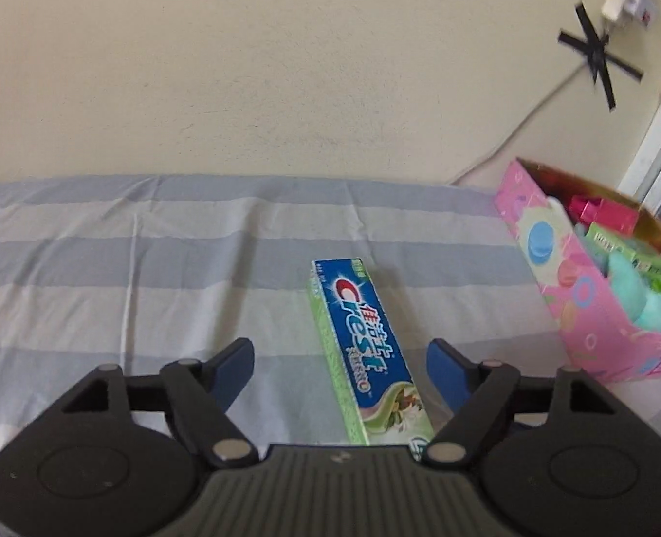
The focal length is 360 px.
<question>How far away from the viewer does the pink box at x=591, y=298 sit?</question>
<answer>approximately 278 mm</answer>
<question>Is the surface at x=354, y=492 nearer than 100 mm to the camera or not?</question>
<answer>yep</answer>
<question>Need depth of the surface at x=384, y=190 from the camera.</question>
<answer>approximately 457 mm</answer>
